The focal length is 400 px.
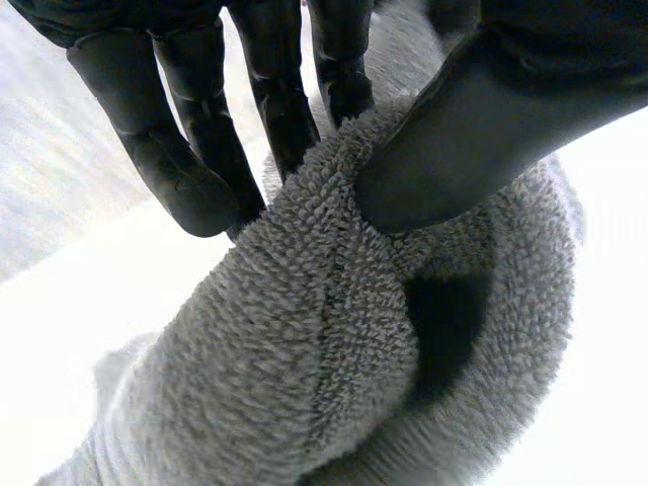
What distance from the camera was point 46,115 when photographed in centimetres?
57.8

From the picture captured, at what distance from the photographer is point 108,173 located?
25.25 inches

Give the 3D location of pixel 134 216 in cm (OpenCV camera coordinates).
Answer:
(-31.3, -5.0, 64.8)

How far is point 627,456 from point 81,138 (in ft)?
2.441

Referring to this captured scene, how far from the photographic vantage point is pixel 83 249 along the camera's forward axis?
0.601 m

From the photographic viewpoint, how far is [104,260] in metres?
0.561

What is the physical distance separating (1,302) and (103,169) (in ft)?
0.783

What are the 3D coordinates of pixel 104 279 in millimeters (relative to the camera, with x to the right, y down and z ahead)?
(-292, 45, 524)

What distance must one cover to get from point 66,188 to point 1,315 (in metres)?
0.208

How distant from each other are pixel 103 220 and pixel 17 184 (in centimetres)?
12.2

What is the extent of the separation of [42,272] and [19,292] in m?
0.041

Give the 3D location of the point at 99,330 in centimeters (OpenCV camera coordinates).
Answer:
(-25.4, 9.5, 44.5)

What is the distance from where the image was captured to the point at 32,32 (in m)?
0.550

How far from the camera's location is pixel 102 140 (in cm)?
62.6

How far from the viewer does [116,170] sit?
64.7cm

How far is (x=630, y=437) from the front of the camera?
0.921 ft

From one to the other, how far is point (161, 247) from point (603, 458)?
530 mm

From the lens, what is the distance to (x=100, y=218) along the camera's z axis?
2.121 ft
